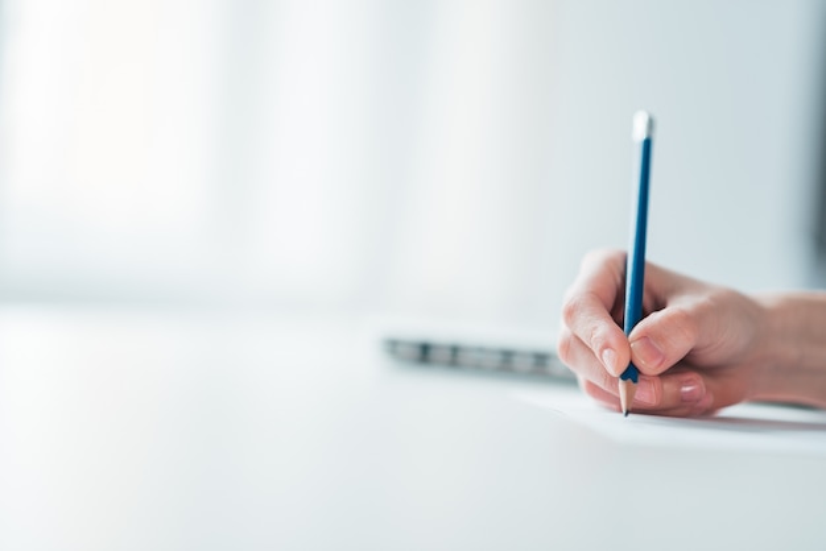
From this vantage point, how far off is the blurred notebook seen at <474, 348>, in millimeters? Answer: 953 mm
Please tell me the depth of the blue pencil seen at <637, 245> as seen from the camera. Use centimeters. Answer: 62 cm
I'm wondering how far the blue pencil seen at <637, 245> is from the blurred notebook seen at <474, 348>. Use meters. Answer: 0.35 m
